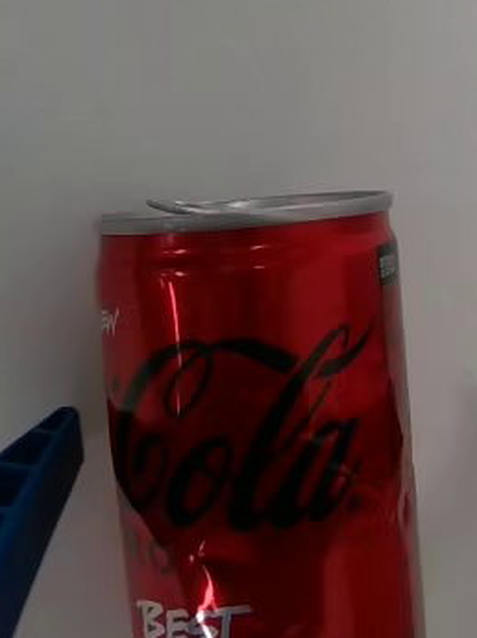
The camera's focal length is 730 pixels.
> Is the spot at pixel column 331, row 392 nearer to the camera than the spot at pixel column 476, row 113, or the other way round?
The spot at pixel column 331, row 392.
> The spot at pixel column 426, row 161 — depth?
Approx. 16.3 cm.
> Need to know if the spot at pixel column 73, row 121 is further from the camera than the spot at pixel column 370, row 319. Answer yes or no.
Yes.
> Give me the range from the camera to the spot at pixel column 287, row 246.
Approx. 10.4 cm.
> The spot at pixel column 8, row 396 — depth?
Approx. 15.0 cm.
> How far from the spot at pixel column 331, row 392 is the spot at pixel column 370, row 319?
Approx. 1.3 cm.
